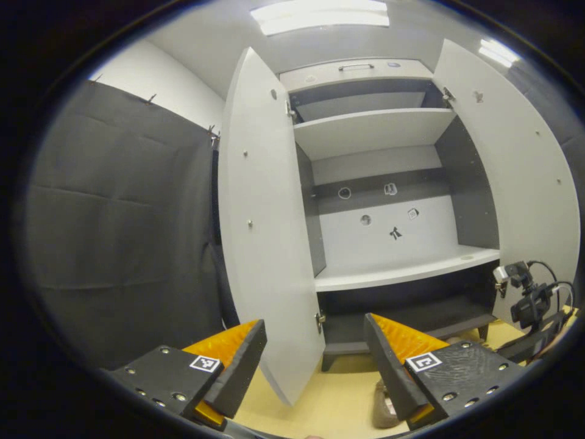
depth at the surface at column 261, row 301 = 0.202 m
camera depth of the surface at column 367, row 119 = 0.449 m
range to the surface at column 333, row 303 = 0.625 m
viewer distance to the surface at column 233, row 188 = 0.200 m
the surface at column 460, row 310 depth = 0.321 m
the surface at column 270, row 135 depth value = 0.328 m
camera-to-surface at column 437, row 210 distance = 0.568 m
